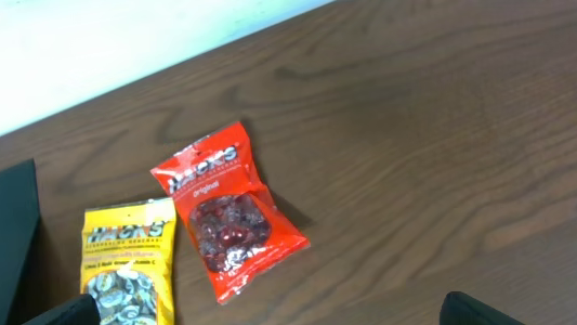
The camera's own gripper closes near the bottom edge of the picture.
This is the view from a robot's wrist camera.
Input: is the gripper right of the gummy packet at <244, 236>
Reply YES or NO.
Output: YES
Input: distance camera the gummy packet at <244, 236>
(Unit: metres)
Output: 0.353 m
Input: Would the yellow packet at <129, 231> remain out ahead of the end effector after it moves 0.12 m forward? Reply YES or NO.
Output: YES
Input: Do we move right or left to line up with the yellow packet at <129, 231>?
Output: left
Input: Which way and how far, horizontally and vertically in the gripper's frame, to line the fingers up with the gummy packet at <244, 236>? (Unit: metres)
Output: left: 0.022 m, down: 0.115 m
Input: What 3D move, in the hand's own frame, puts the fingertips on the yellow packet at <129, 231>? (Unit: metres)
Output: left: 0.148 m, down: 0.125 m, forward: 0.257 m
